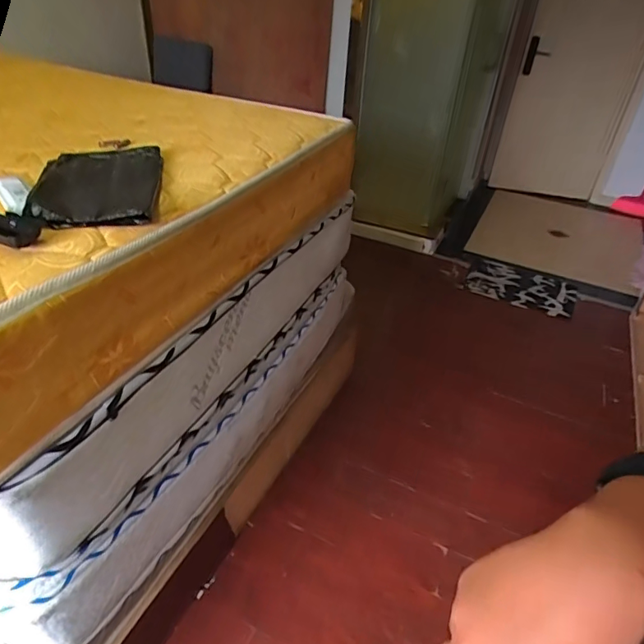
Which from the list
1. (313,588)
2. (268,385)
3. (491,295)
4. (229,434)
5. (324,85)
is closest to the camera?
(229,434)

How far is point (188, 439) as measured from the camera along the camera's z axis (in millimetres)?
902

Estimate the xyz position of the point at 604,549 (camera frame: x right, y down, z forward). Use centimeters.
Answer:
(14.3, 11.5, 24.3)

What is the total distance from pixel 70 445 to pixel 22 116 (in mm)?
879

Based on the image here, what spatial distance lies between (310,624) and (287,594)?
96 mm

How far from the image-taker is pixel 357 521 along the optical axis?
1.470 meters

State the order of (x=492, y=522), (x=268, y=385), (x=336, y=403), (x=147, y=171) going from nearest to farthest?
(x=147, y=171) < (x=268, y=385) < (x=492, y=522) < (x=336, y=403)

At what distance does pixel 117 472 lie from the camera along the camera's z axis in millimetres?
745

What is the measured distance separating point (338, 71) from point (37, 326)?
212.0cm

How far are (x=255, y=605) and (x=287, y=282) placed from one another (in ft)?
2.836

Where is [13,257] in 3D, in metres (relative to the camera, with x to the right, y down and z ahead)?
(-0.396, -0.083, 0.618)

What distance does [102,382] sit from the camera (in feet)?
2.227

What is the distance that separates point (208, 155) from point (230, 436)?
587mm

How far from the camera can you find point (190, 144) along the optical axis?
1.014 metres

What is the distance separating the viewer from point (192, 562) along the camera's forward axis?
1.337 metres

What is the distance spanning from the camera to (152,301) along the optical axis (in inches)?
29.14

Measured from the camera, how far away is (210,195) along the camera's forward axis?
83.2 centimetres

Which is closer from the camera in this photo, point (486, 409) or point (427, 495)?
point (427, 495)

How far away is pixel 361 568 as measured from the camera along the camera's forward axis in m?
1.370

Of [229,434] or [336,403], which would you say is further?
[336,403]

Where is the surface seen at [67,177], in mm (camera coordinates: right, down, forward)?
(-423, -241, 801)

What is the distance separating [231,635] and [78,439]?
87.1 centimetres

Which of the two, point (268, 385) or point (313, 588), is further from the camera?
point (313, 588)
